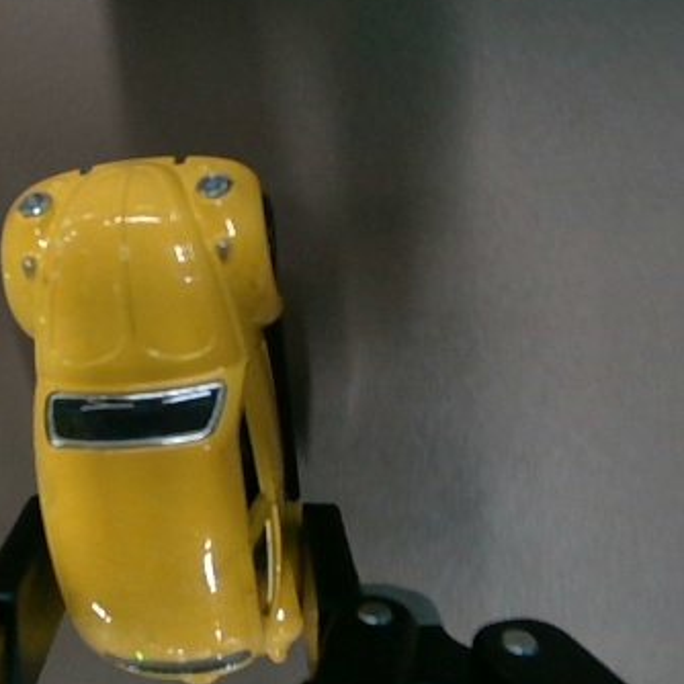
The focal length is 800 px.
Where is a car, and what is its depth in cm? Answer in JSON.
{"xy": [150, 429], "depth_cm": 12.3}
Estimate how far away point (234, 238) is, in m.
0.126
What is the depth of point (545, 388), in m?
0.163
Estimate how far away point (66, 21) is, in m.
0.154
